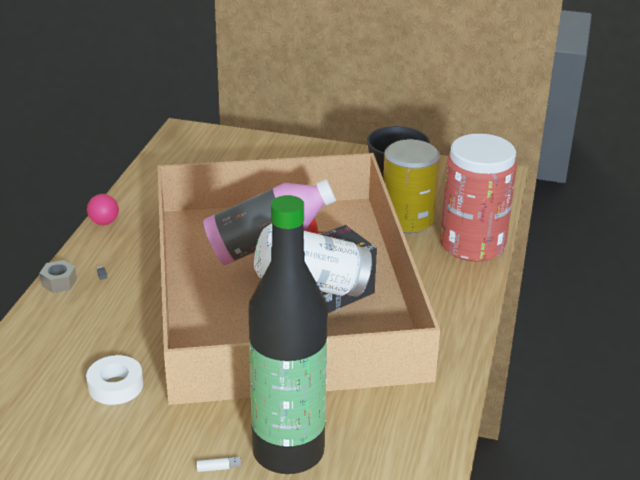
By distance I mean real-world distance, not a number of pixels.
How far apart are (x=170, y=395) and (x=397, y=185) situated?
0.44 m

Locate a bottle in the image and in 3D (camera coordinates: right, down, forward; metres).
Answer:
(254, 215), at (-0.080, -0.030, 1.293)

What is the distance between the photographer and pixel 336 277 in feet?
3.96

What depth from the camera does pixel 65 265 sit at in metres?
1.35

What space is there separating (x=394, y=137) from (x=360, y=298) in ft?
1.09

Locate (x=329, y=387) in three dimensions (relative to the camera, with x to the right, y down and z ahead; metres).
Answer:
(0.011, 0.165, 1.189)

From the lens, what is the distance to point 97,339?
1261 mm

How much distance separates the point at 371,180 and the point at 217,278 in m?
0.28

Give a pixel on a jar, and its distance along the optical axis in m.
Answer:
(478, 197), 1.346 m

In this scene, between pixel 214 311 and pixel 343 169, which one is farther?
pixel 343 169

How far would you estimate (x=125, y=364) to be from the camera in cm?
119.5

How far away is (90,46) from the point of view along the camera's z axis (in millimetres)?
4002

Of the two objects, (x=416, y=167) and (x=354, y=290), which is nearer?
(x=354, y=290)

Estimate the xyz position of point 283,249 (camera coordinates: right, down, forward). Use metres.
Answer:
(-0.033, 0.009, 0.960)

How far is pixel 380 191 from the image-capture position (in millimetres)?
1437

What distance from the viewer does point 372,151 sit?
1.51m

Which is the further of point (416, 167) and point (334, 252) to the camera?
point (416, 167)

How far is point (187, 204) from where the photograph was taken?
4.896 feet

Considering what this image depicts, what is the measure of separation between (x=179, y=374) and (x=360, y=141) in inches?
36.52
